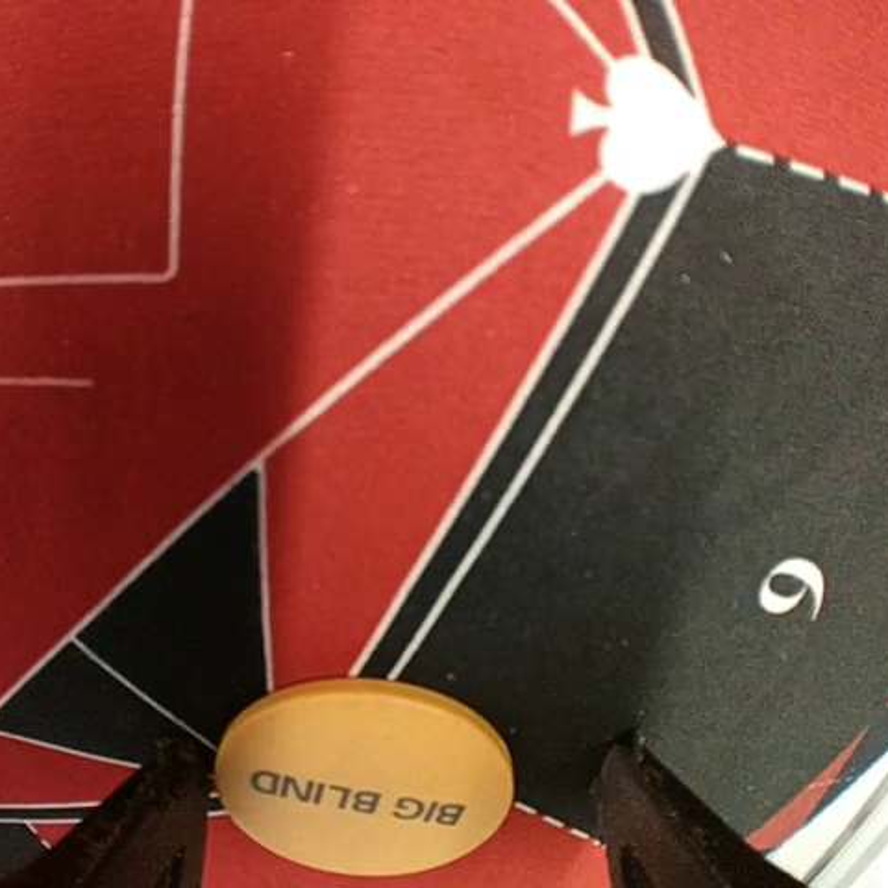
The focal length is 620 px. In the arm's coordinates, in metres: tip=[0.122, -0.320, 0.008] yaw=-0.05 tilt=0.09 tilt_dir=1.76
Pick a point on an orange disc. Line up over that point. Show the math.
Orange disc: pixel (365, 779)
Spot straight below the gripper: (402, 779)
Gap right in the image: about -0.005 m
Gap up in the image: about 0.006 m
Image right, in the arm's axes = (cos(yaw), sin(yaw)) = (cos(-0.05), sin(-0.05)) = (0.999, -0.050)
Image up, in the arm's axes = (-sin(yaw), cos(yaw)) = (0.050, 0.999)
Move = gap right * image right + gap up * image up = -0.005 * (0.999, -0.050) + 0.006 * (0.050, 0.999) = (-0.005, 0.006) m
New position = tip + move = (0.122, -0.320) + (-0.005, 0.006) = (0.117, -0.314) m
Distance to move = sqrt((-0.005)^2 + 0.006^2) = 0.008 m
Lined up before the move (within 0.02 m)? 0.008 < 0.02, so yes
